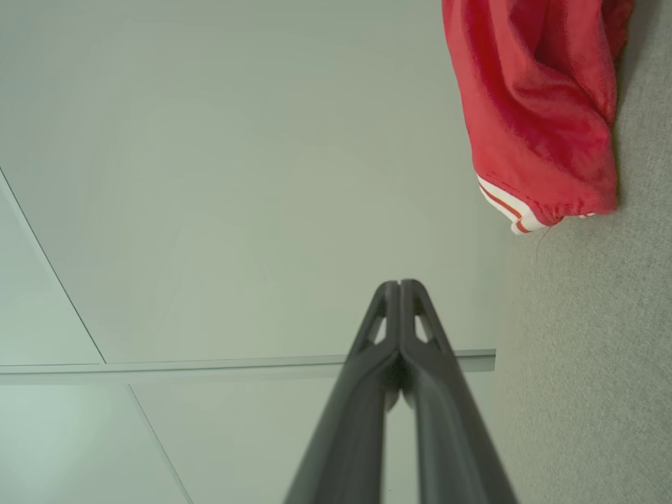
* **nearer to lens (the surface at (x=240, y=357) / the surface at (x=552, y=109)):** the surface at (x=552, y=109)
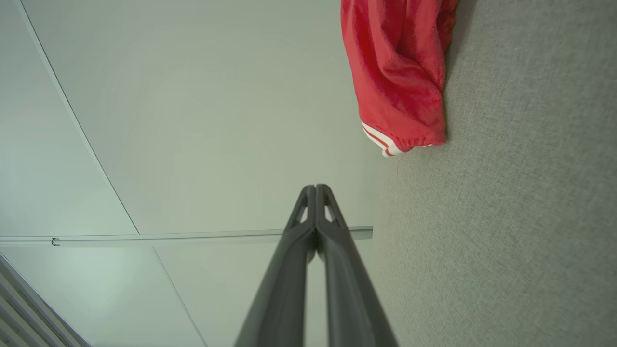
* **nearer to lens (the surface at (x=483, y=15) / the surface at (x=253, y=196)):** the surface at (x=483, y=15)
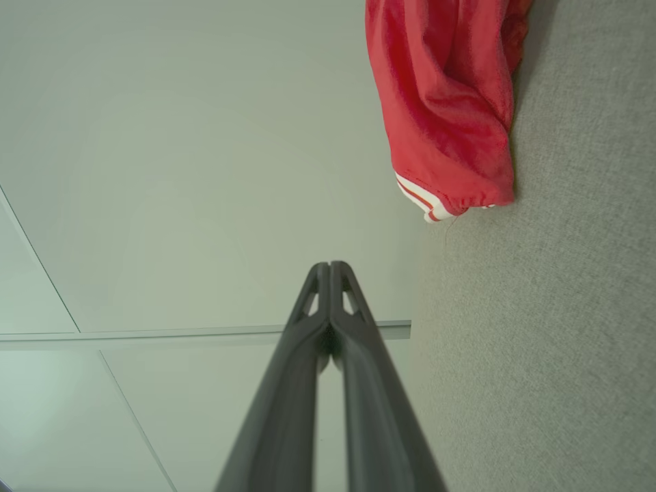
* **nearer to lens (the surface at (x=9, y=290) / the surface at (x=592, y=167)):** the surface at (x=592, y=167)
